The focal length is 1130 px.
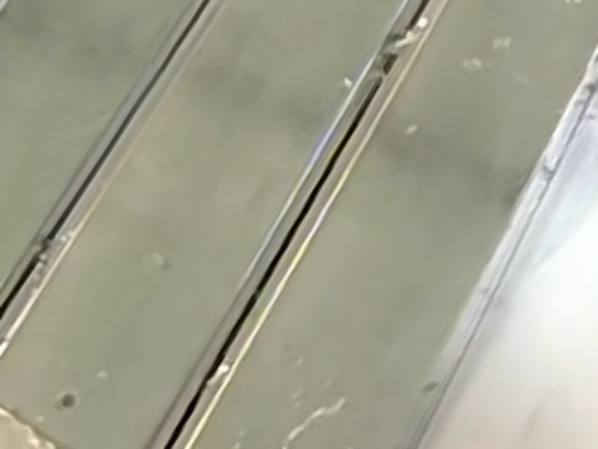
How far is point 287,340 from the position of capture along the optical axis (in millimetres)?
377

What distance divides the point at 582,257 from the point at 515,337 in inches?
1.49

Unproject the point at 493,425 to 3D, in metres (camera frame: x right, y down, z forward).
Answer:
(0.065, 0.067, 0.385)

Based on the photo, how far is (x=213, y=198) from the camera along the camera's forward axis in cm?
39.5

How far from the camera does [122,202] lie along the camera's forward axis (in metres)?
0.391

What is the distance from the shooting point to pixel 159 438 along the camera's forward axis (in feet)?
1.223

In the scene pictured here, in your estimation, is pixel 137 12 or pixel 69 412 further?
pixel 137 12

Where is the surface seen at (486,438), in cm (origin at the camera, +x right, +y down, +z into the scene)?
(6.2, 7.1, 38.3)

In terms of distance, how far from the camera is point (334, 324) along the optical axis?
1.253ft

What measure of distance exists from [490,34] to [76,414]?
8.06 inches

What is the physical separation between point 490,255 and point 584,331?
1.60 inches

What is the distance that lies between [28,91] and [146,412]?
0.401 feet

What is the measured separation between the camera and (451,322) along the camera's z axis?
1.286 feet

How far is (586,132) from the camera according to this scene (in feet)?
1.377

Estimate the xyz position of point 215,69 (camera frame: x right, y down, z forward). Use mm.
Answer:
(-30, -56, 407)

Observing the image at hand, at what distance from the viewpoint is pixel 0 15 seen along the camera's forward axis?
407mm

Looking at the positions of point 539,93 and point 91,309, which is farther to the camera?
point 539,93

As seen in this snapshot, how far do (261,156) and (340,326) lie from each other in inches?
2.64

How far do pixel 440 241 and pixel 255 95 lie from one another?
0.275ft

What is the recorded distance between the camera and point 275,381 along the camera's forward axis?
0.373 m
